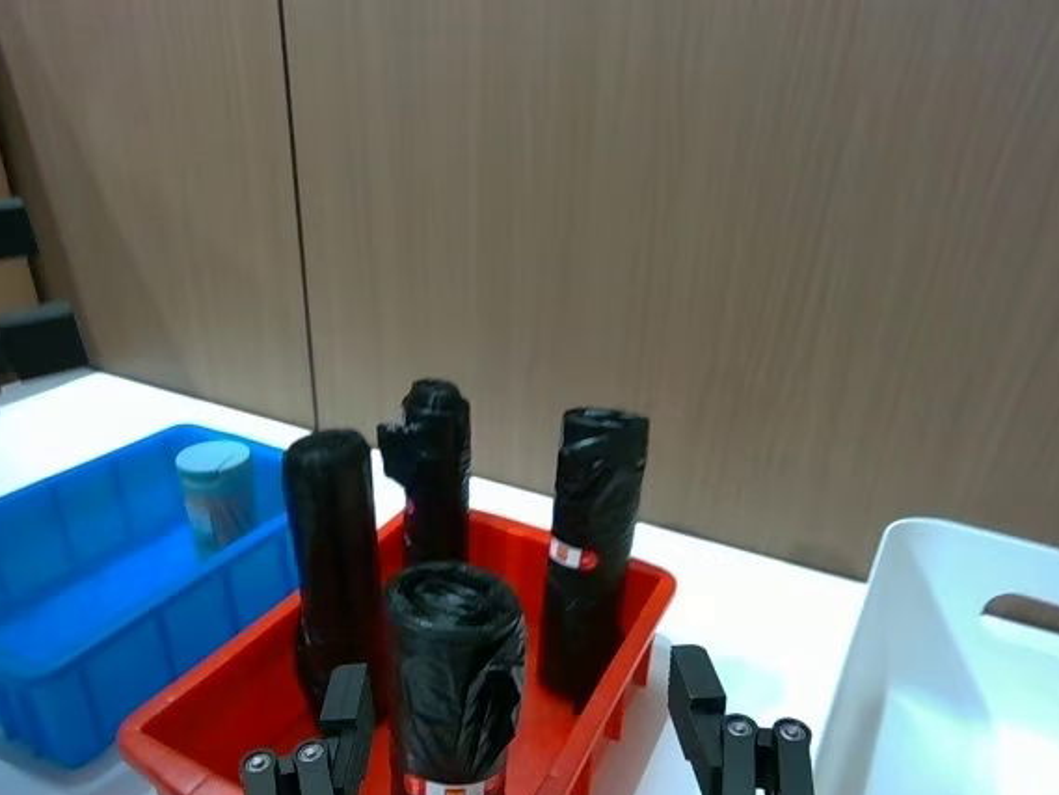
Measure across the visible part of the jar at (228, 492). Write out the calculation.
Actual size ≈ 4.6 cm
Endpoints: (184, 503), (253, 487)
Apparent size = sqrt((253 - 184)^2 + (503 - 487)^2) = 71 px
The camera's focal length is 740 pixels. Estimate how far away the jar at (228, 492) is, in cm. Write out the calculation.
Distance from the camera = focal length * actual size / apparent size = 740 * 4.6 / 71 = 47.9 cm
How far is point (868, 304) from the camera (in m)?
0.47
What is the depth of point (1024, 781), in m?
0.38
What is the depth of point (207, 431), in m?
0.57
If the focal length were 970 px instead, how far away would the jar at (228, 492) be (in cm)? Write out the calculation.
Distance from the camera = focal length * actual size / apparent size = 970 * 4.6 / 71 = 62.8 cm
